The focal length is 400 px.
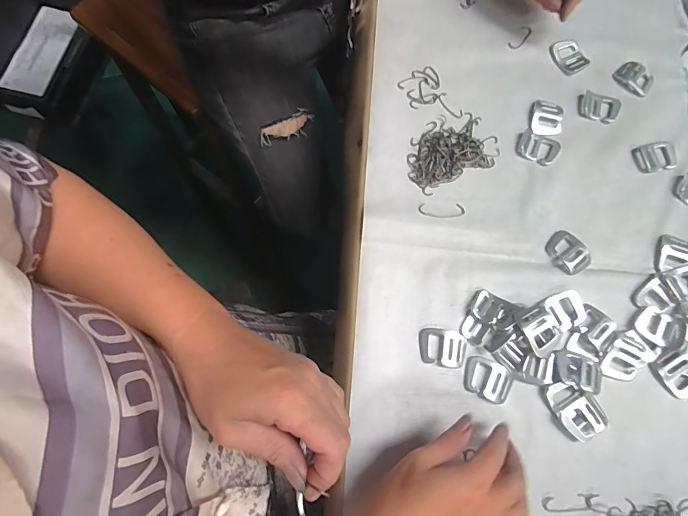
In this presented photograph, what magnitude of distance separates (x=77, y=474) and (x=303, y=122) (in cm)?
53.4

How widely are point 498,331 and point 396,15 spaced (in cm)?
39.3

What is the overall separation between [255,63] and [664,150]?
52.6 centimetres

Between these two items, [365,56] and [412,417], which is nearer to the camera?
[412,417]

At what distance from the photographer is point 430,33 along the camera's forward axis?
1.567ft

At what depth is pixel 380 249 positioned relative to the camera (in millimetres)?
406

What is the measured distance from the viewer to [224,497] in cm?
25.7

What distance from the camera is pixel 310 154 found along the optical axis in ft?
2.021

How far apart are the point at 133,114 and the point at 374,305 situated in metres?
1.272

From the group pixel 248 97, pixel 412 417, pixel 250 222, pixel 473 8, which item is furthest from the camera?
pixel 250 222

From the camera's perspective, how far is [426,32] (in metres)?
0.479

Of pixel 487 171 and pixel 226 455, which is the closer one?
pixel 226 455

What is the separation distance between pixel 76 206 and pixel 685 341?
0.546m

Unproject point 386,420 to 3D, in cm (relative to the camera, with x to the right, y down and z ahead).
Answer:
(3.9, 15.0, 36.5)

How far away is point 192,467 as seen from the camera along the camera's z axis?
0.242 meters

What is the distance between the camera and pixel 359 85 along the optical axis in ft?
1.536

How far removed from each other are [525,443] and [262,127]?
52.1cm

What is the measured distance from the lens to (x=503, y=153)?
0.444 metres

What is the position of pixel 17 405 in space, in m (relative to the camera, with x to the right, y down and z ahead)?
(-0.129, 0.058, 0.156)

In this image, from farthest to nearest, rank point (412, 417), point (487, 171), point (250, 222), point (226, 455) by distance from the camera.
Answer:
point (250, 222), point (487, 171), point (412, 417), point (226, 455)

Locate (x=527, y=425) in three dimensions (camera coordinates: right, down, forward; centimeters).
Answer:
(17.2, 15.6, 36.9)

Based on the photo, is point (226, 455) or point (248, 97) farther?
point (248, 97)

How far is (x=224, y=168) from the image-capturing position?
1.136m
